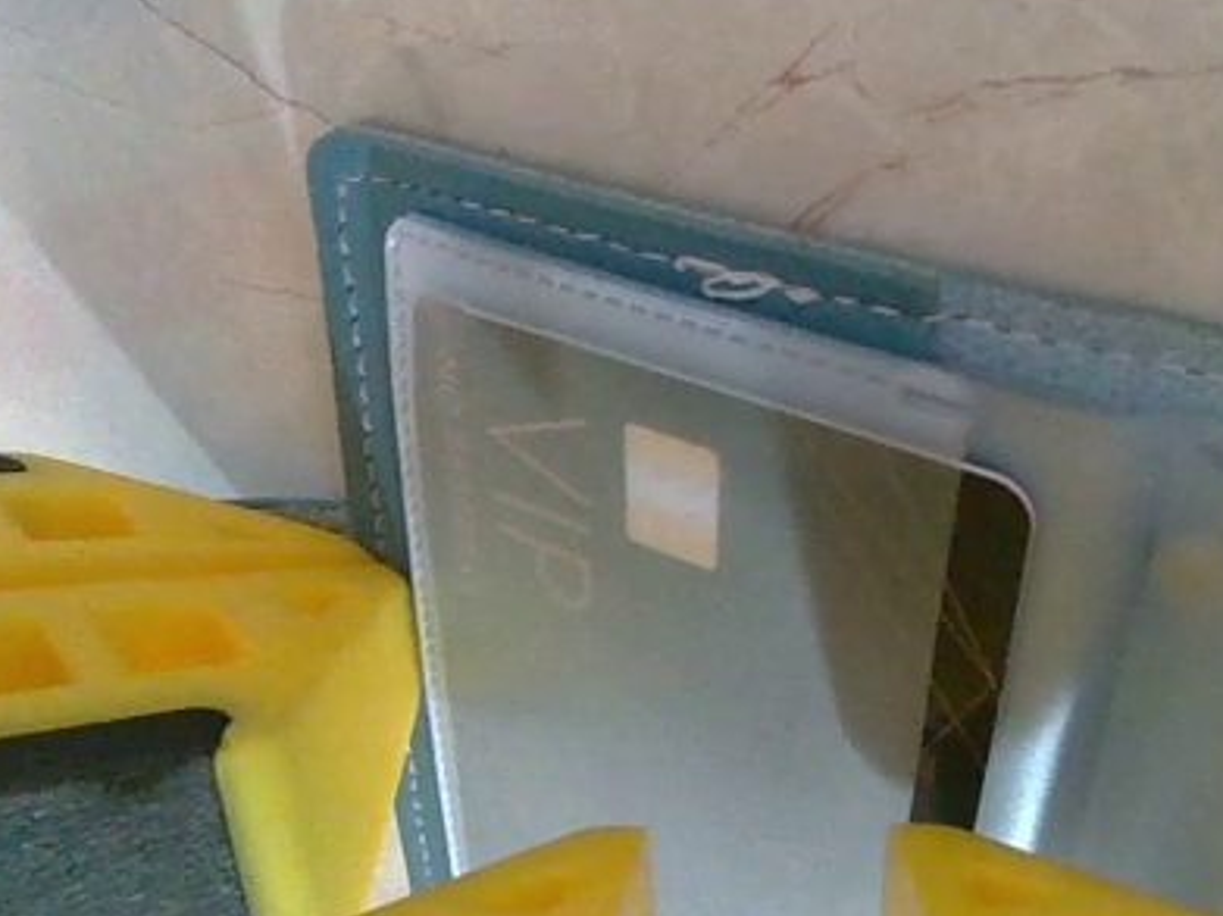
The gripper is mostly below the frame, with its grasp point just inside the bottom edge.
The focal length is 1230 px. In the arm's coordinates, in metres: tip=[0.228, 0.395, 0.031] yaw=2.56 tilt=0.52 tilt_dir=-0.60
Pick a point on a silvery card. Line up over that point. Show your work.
Silvery card: pixel (699, 708)
Spot straight below the gripper: (839, 787)
Error right in the image ≈ -0.014 m
Error up in the image ≈ 0.004 m
Image right, in the arm's axes = (cos(yaw), sin(yaw)) = (cos(2.56), sin(2.56)) = (-0.836, 0.549)
Image up, in the arm's axes = (-sin(yaw), cos(yaw)) = (-0.549, -0.836)
Move = error right · image right + error up · image up = -0.014 · (-0.836, 0.549) + 0.004 · (-0.549, -0.836) = (0.010, -0.011) m
Target = tip + move = (0.228, 0.395) + (0.010, -0.011) = (0.238, 0.384) m
Distance to move = √(0.010² + (-0.011)²) = 0.015 m
Lined up to begin with (within 0.02 m)? 0.015 < 0.02, so yes
